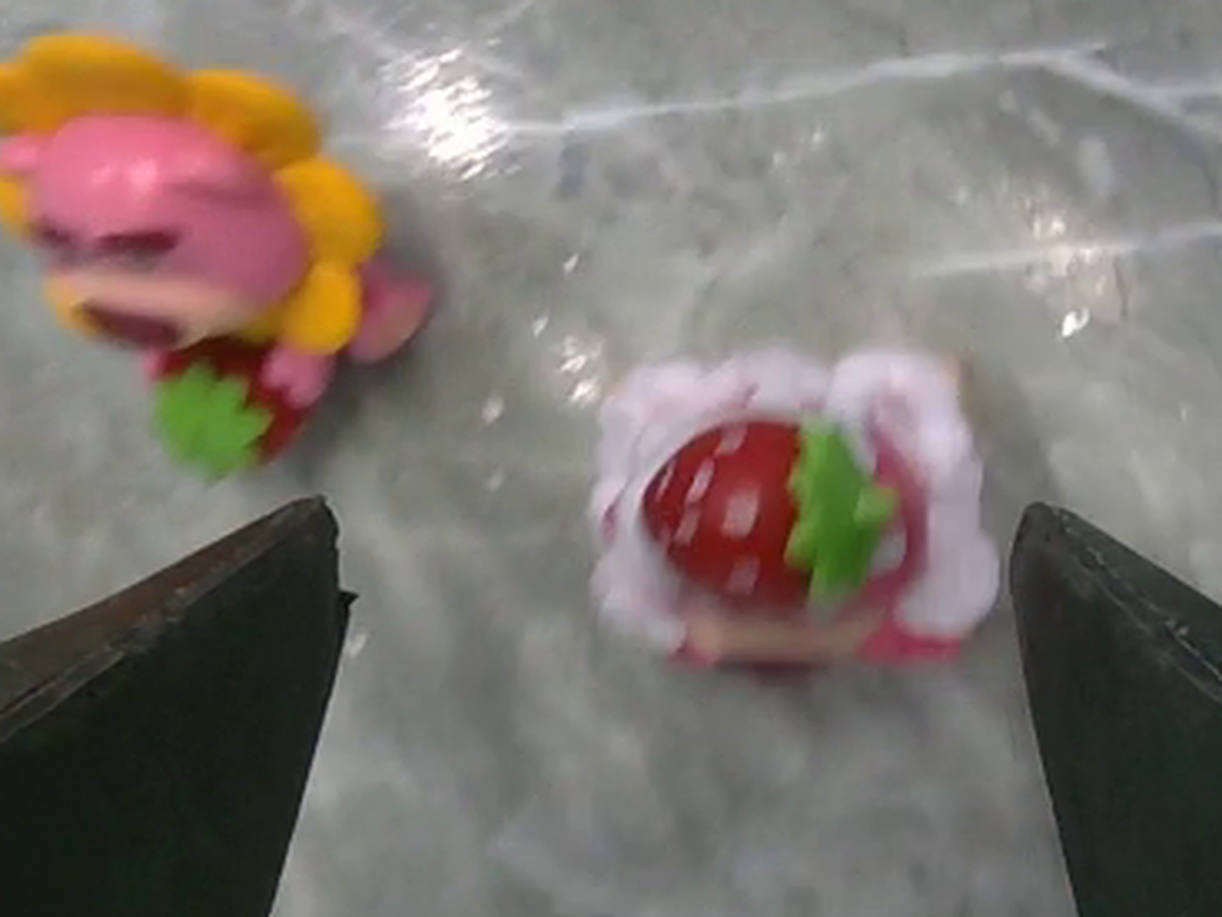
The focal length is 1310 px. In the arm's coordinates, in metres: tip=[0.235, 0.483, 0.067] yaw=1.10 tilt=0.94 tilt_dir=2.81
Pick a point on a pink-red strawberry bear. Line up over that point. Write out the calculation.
Pink-red strawberry bear: at (782, 509)
Where the gripper would land: (672, 537)
Error right in the picture ≈ 0.015 m
Error up in the picture ≈ 0.004 m
Picture right, in the arm's axes = (cos(yaw), sin(yaw)) = (cos(1.10), sin(1.10)) = (0.454, 0.891)
Picture up, in the arm's axes = (-sin(yaw), cos(yaw)) = (-0.891, 0.454)
Move = error right * picture right + error up * picture up = 0.015 * (0.454, 0.891) + 0.004 * (-0.891, 0.454) = (0.003, 0.015) m
Target = tip + move = (0.235, 0.483) + (0.003, 0.015) = (0.238, 0.498) m
Length of the move = sqrt(0.003^2 + 0.015^2) = 0.015 m
Lined up before the move (within 0.02 m)? 0.015 < 0.02, so yes
